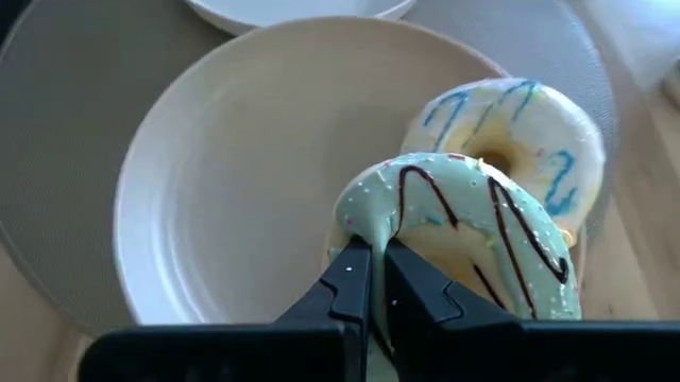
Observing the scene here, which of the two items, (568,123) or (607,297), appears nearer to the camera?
(568,123)

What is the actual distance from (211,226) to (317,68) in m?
0.098

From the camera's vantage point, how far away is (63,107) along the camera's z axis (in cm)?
19.5

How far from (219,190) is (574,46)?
10.07 inches

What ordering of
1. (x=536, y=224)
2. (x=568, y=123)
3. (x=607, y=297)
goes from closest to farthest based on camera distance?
(x=536, y=224) → (x=568, y=123) → (x=607, y=297)

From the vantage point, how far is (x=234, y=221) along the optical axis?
0.534ft

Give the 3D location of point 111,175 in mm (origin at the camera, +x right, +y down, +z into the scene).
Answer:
(-123, -9, 179)

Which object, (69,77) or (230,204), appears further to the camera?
(69,77)

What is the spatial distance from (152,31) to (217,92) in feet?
0.335

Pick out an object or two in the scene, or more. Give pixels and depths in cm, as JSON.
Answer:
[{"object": "cream donut", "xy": [510, 138], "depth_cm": 15.1}, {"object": "mint-green donut", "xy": [457, 229], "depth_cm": 10.4}]

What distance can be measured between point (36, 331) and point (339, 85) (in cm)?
18.2

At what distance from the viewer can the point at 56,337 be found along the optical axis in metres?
0.147

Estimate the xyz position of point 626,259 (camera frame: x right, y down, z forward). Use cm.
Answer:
(14.5, 3.5, 17.6)

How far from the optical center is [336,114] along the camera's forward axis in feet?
0.634

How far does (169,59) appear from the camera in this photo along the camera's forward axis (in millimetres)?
214

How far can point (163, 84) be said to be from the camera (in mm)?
206

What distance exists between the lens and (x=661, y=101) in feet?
0.732

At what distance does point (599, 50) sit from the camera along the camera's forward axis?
0.791 feet
